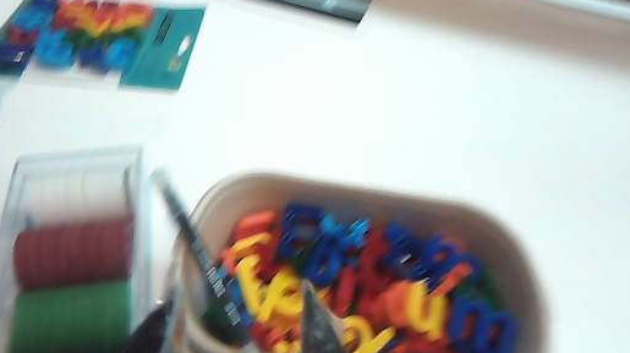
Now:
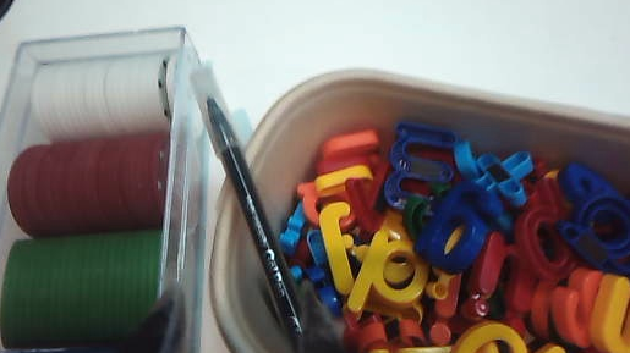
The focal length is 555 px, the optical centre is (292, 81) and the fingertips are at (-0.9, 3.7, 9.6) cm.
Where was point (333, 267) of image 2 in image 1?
[246, 300]
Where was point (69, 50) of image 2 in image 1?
[55, 163]
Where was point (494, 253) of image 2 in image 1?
[348, 277]
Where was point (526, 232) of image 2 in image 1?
[365, 261]
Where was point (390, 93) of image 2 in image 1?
[281, 186]
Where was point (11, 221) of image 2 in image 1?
[14, 280]
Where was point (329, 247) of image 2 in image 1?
[244, 287]
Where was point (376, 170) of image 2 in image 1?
[273, 235]
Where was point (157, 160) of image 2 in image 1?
[124, 234]
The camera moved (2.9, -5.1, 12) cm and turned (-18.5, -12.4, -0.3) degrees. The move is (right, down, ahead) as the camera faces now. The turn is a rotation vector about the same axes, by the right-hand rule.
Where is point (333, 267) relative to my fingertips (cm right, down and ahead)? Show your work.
Match in image 1: (246, 300)
Lens distortion: small
Corrected for the turn = (246, 300) rotated by (18.5, 12.4, 0.3) degrees = (366, 111)
Shift in y = 111 - 267 = -156 px
Pixels from centre = 111 - 81 = 30 px
Depth = (focal length · move down - pixels from centre · move ahead) / shift = (555 · (-5.1) - 30 · 12) / (-156) = (-2830.5 - 360) / (-156) = -3190.5 / (-156) = 20.5 cm
Right of the camera = (x - centre x) · depth / focal length = (333 - 292) · 20.5 / 555 = 1.5 cm
Down from the camera = (y - centre y) · depth / focal length = (267 - 81) · 20.5 / 555 = 6.9 cm
From the fingertips = (right, down, depth) - fingertips = (1.5, 6.9, 20.5) - (-0.9, 3.7, 9.6) = (2.4, 3.2, 10.9) cm
If I closed now, would that point be between the fingertips? no
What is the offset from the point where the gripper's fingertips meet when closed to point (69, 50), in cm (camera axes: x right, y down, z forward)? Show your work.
Match in image 1: (55, 163)
Lens distortion: small
Corrected for the turn = (55, 163) rotated by (18.5, 12.4, 0.3) degrees = (187, -19)
Shift in x = 187 - 69 = 118 px
Pixels from centre = 187 - 292 = -105 px
Depth = (focal length · move right - pixels from centre · move ahead) / shift = (555 · 2.9 - (-105) · 12) / 118 = (1609.5 - (-1260)) / 118 = 2869.5 / 118 = 24.3 cm
Right of the camera = (x - centre x) · depth / focal length = (69 - 292) · 24.3 / 555 = -9.8 cm
Down from the camera = (y - centre y) · depth / focal length = (50 - 81) · 24.3 / 555 = -1.4 cm
From the fingertips = (right, down, depth) - fingertips = (-9.8, -1.4, 24.3) - (-0.9, 3.7, 9.6) = (-8.9, -5.1, 14.7) cm
If I closed now, would that point be between the fingertips? no
